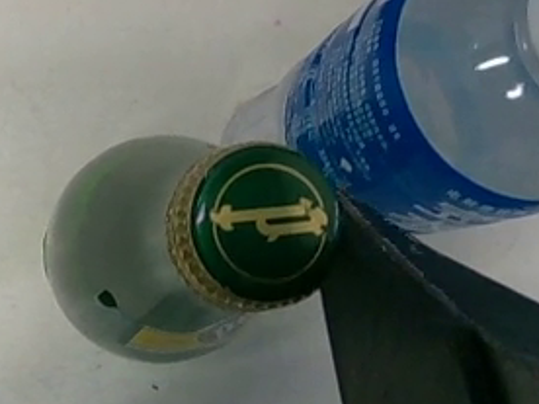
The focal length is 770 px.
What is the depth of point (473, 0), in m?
0.155
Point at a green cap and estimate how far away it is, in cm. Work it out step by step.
Pixel: (254, 211)
Edges: (168, 227), (338, 227)
Size in the image = 338 - 168 = 170 px
Physical size ~ 2.7 cm
Distance = focal length * physical size / size in the image = 770 * 2.7 / 170 = 12.2 cm
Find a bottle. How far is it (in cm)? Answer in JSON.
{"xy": [493, 84], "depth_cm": 14.4}
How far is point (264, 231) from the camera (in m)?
0.119
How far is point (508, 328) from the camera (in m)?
0.080
